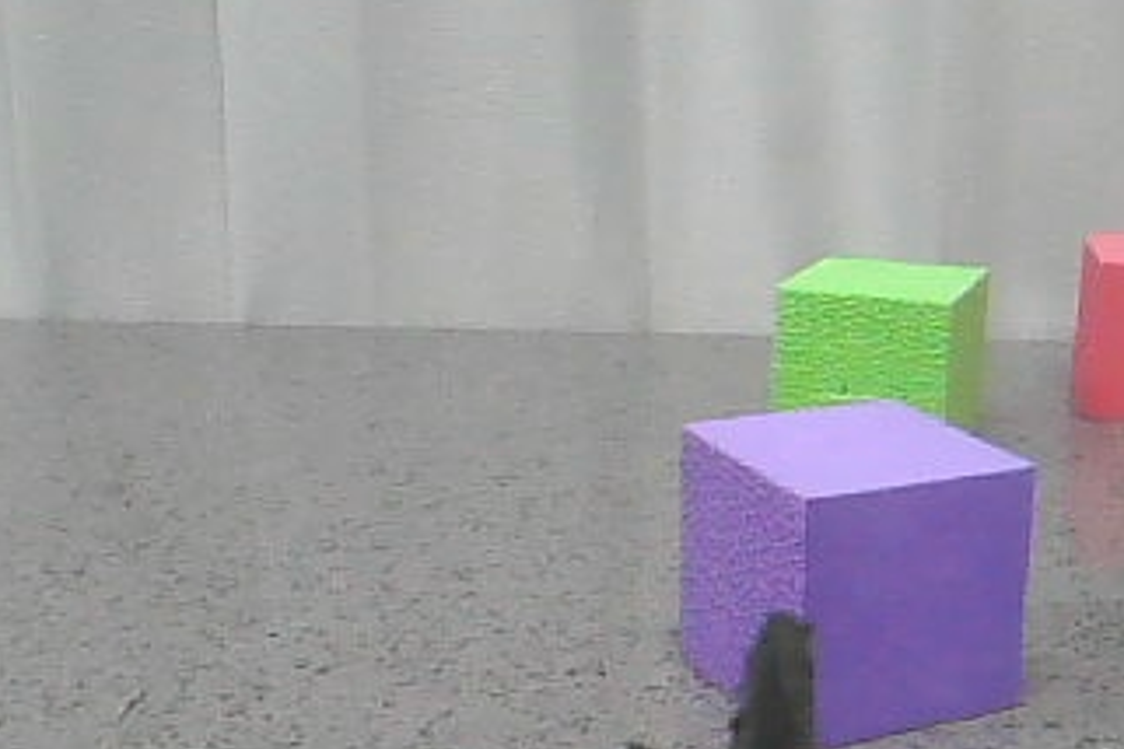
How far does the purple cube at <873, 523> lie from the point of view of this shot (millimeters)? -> About 365 mm.
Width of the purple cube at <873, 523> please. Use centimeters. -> Roughly 8.1 cm.
